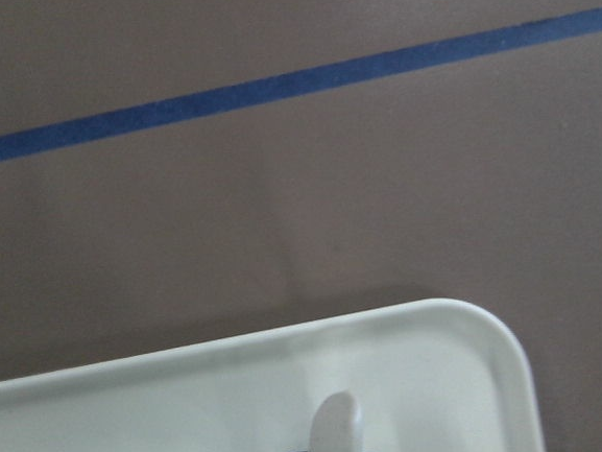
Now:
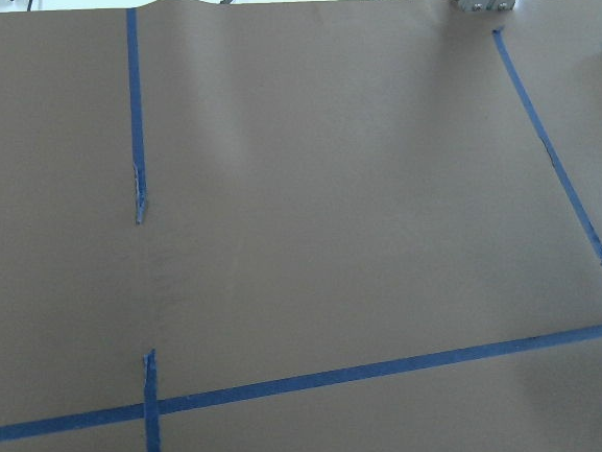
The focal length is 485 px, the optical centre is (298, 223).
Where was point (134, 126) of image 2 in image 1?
out of view
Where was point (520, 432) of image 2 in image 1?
[490, 198]
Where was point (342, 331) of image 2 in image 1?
[151, 37]
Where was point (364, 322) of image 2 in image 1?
[195, 16]
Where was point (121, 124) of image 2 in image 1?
out of view
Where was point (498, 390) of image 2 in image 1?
[454, 127]
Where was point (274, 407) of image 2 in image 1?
[19, 182]
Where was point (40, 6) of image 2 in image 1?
out of view
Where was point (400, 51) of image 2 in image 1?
out of view
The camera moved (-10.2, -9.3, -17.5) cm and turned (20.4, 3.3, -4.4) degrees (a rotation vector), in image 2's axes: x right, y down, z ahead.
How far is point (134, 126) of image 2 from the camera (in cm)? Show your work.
Same point in image 1: out of view, so can't triangulate
Depth by eye ≈ 44.5 cm
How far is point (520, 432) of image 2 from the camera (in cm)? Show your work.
Same point in image 1: (490, 198)
Lens distortion: small
With the camera's turn undone = (490, 198) rotated by (-20.4, -3.3, 4.4) degrees = (462, 389)
Disparity in x = 462 - 520 = -58 px
Pixels from centre = 462 - 298 = 164 px
Depth = (focal length · move right - pixels from centre · move ahead) / disparity = (485 · (-10.2) - 164 · (-17.5)) / (-58) = (-4947 - (-2870)) / (-58) = -2077 / (-58) = 35.8 cm
